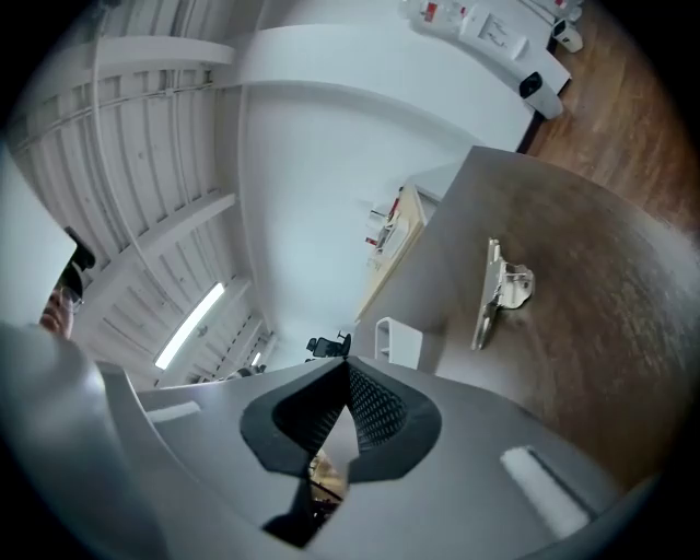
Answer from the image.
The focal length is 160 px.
- Which is closer to the camera if you compare the container seen at (400, 343) and the spot at pixel (399, 128)? Answer "absent" if you can't see it.
- Checking the container seen at (400, 343) against the spot at pixel (399, 128), the one with less depth is the container seen at (400, 343).
